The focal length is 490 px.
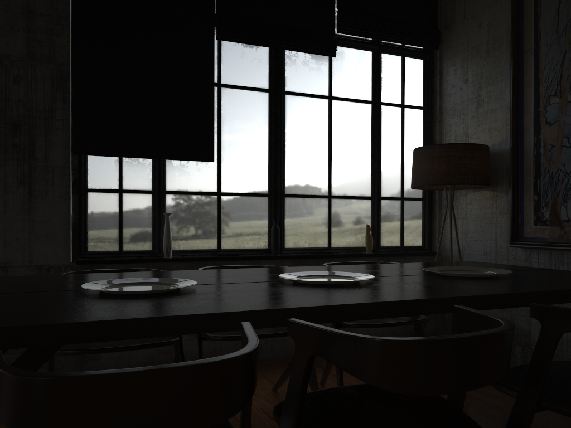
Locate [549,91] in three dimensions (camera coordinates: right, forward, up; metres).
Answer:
(2.26, 4.23, 1.19)

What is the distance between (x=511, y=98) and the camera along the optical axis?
4.53 metres

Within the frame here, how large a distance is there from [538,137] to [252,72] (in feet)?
8.82

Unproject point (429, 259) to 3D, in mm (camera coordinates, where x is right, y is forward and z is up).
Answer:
(1620, 5556, -338)

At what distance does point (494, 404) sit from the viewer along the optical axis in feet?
11.8

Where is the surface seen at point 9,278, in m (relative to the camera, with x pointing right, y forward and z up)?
(-1.53, 2.75, -0.27)

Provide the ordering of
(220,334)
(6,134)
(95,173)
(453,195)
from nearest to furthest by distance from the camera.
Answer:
(220,334), (6,134), (95,173), (453,195)

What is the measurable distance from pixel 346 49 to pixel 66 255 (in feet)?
11.3

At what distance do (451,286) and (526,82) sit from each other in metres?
2.87

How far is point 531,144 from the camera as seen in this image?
4403mm

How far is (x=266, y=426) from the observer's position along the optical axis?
10.5 feet

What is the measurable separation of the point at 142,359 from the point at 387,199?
9.89 ft

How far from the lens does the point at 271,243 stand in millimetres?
4824

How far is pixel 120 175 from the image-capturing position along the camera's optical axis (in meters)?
4.37

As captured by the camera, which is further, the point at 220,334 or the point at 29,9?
the point at 29,9

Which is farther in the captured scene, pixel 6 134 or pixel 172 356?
pixel 172 356

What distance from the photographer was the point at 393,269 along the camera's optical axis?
3406mm

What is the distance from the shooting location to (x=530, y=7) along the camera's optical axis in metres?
4.41

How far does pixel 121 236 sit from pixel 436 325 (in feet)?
11.6

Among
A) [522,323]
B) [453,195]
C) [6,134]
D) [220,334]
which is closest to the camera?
[220,334]

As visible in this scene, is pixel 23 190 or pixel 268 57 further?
pixel 268 57

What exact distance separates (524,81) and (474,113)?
0.69m

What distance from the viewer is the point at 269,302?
195 centimetres
